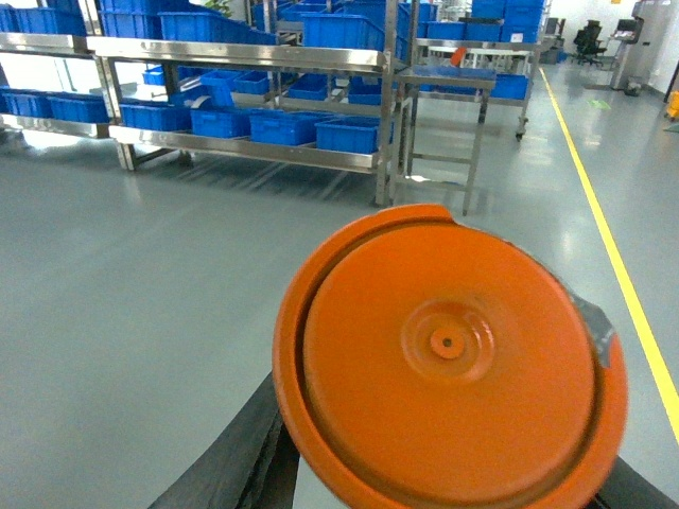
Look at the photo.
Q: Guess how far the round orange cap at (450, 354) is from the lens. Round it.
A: Somewhere near 0.07 metres.
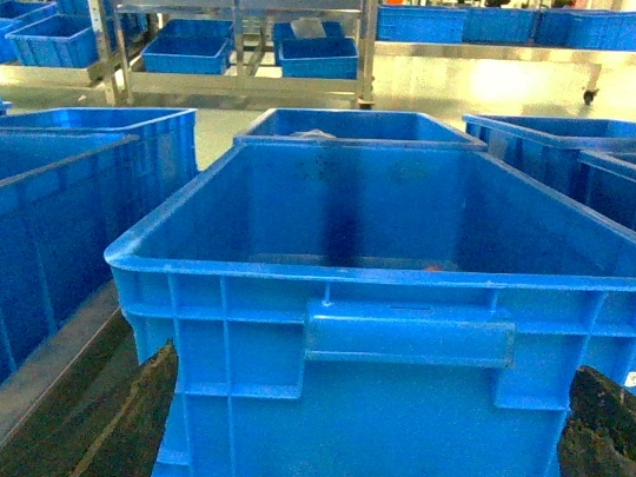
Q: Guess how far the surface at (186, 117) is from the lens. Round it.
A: Somewhere near 1.00 metres.
